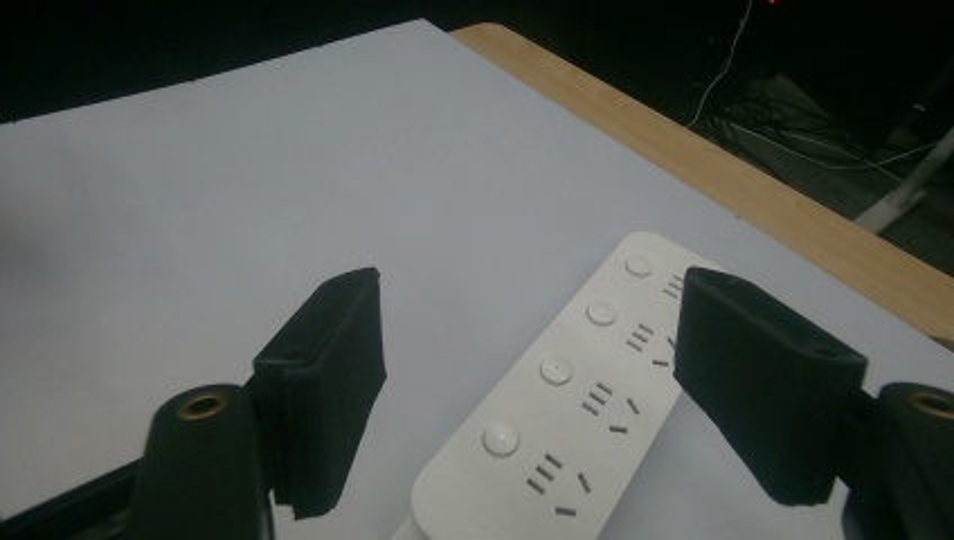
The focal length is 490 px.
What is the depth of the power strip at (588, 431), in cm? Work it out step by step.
Physical size: about 6.5 cm
Edges: (513, 368), (634, 469)
Size in the image = sqrt((634 - 513)^2 + (469 - 368)^2) = 158 px
Depth = focal length * physical size / size in the image = 490 * 6.5 / 158 = 20.2 cm
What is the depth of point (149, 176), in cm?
34.8
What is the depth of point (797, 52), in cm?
170.6
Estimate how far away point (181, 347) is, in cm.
25.9
